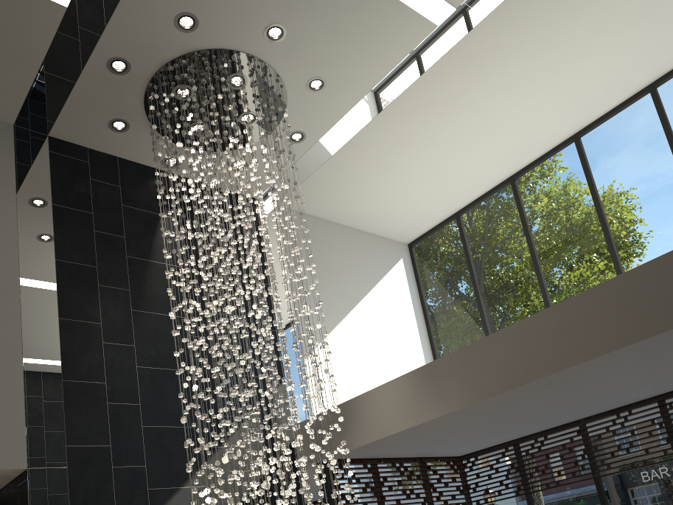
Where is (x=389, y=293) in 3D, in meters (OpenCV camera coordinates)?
(0.71, 0.54, 8.57)

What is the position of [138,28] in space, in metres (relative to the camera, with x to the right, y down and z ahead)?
(-1.54, -1.70, 5.44)

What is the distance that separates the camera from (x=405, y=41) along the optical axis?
6076 mm

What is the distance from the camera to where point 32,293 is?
5.34 meters

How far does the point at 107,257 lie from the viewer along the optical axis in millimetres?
5996

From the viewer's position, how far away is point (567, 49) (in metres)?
6.53

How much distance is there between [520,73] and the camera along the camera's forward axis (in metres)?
6.70

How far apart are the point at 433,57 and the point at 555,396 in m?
3.24

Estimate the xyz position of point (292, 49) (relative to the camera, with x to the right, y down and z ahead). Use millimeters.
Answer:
(-379, -1675, 5916)

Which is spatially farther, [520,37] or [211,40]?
[520,37]

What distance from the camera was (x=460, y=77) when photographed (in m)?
6.59

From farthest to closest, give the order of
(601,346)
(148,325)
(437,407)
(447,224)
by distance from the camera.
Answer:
1. (447,224)
2. (148,325)
3. (437,407)
4. (601,346)

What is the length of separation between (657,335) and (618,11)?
3306mm

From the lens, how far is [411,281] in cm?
902

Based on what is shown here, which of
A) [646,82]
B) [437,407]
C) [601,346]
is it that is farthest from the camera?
[646,82]

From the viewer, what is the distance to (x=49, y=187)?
597cm

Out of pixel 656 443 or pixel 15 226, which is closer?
pixel 15 226

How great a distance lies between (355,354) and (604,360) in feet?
11.4

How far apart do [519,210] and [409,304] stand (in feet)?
6.04

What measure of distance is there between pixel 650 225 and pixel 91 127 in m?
5.61

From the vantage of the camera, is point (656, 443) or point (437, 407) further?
point (656, 443)

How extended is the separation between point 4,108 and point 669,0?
5.88 meters

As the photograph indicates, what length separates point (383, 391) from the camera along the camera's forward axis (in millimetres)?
5977
